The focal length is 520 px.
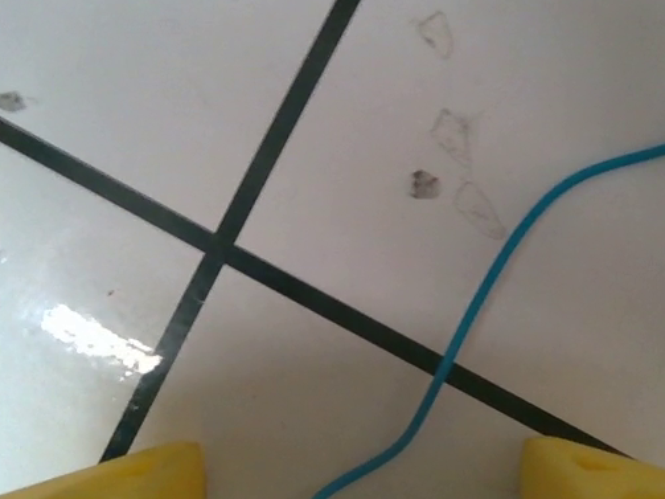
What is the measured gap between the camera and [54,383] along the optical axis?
9.6 cm

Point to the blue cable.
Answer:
[456,347]

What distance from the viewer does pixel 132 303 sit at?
9.4 centimetres

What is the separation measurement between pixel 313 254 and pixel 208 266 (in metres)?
0.02

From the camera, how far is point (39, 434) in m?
0.10

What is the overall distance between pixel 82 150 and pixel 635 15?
0.10 m

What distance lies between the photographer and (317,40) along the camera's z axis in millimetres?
91

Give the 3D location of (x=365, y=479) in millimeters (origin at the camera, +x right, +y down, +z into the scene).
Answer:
(6, 42, 93)

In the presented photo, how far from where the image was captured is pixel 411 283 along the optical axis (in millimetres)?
91

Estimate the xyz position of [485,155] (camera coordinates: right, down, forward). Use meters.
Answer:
(0.026, -0.016, 0.090)

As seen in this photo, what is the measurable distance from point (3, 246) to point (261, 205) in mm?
47

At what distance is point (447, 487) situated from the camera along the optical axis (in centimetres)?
9.2

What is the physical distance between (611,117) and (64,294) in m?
0.10

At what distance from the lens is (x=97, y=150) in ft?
0.31

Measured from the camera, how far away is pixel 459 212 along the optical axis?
0.09 meters
